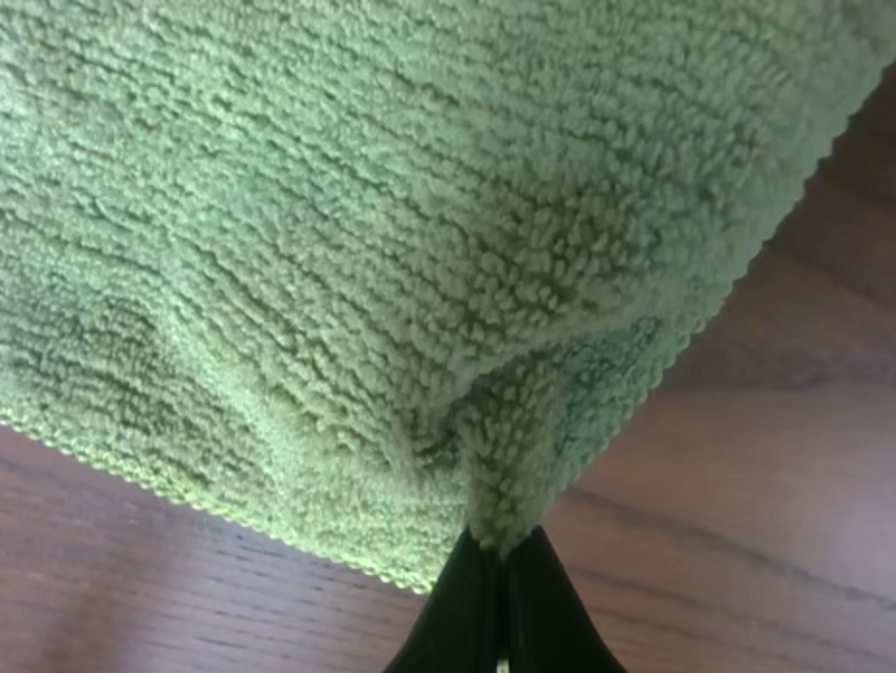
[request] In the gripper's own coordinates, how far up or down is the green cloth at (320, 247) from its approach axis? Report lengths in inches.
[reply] up by 1.7 inches
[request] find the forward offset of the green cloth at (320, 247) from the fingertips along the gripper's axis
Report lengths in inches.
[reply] 1.0 inches
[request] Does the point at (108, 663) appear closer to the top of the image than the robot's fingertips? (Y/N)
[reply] N
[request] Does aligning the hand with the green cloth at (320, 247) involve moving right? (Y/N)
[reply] N
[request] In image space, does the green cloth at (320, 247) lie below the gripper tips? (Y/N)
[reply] N
